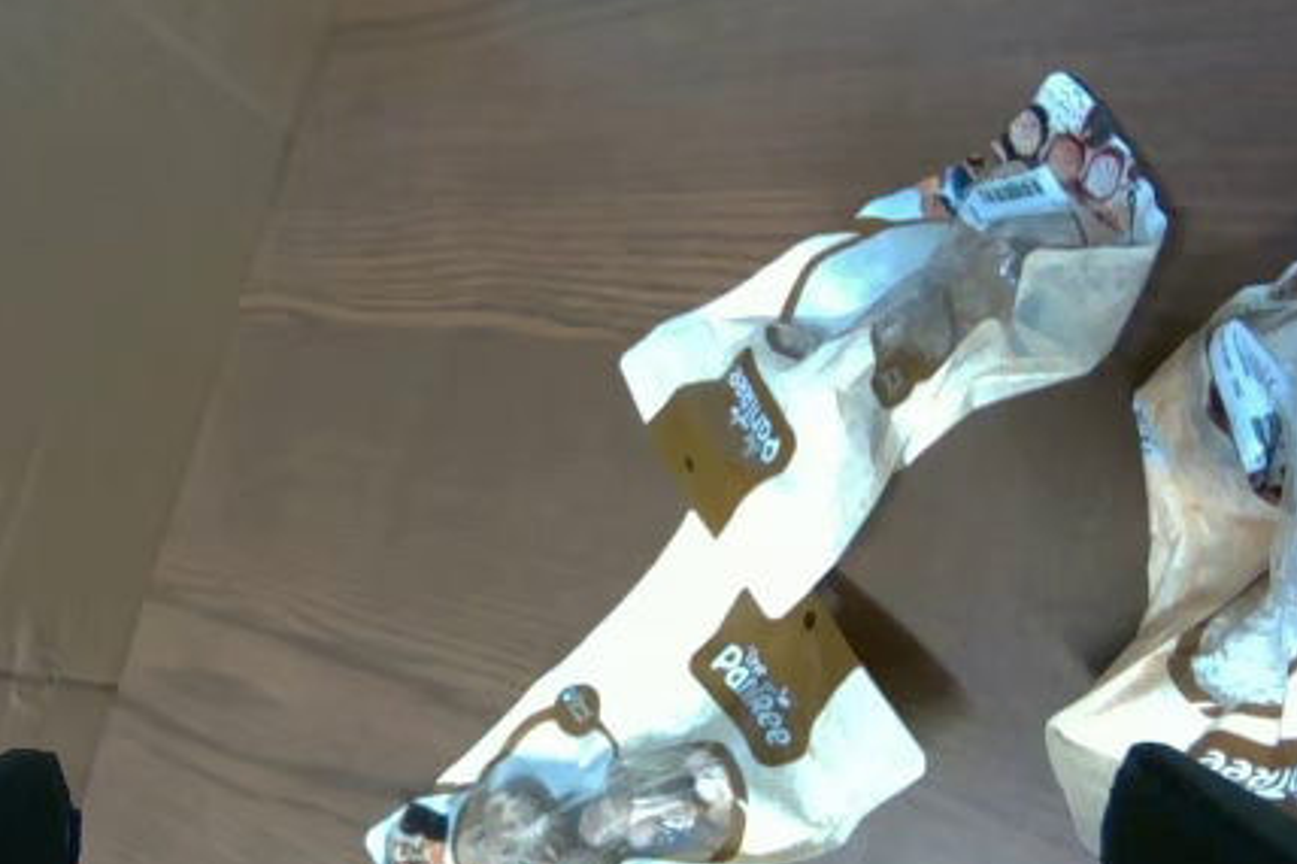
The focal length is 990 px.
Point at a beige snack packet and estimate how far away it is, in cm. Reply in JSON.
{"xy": [950, 307], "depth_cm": 38.5}
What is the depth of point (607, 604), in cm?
45.7
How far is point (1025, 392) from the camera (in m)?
0.390
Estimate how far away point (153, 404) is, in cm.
61.3
